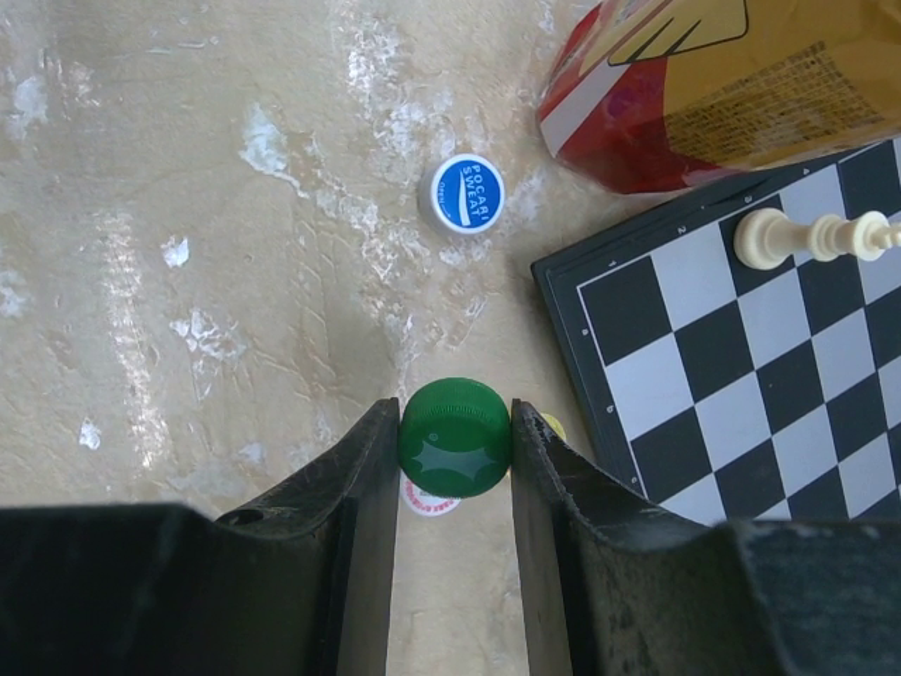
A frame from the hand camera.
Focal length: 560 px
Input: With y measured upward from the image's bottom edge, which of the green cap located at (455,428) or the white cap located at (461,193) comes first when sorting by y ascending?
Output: the green cap
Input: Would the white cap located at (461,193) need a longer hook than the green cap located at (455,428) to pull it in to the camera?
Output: yes
